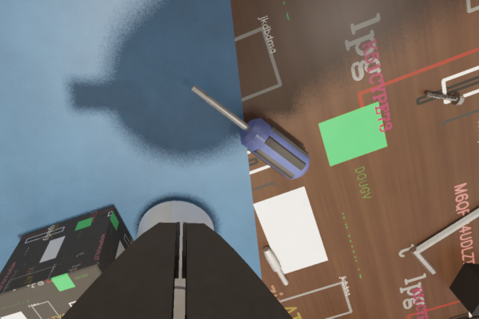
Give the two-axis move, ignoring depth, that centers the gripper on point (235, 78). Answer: 3.0 centimeters to the right / 2.0 centimeters up
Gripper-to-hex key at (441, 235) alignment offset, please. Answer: 18.5 centimeters to the right / 9.5 centimeters down
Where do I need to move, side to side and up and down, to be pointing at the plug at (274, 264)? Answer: 6.5 centimeters to the right / 11.6 centimeters down
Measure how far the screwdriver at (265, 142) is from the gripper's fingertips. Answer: ~10.8 centimeters
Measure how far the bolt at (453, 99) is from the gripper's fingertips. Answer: ~19.8 centimeters
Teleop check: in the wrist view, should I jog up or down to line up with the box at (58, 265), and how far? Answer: 7.5 centimeters down
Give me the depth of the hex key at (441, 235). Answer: ~27.6 centimeters
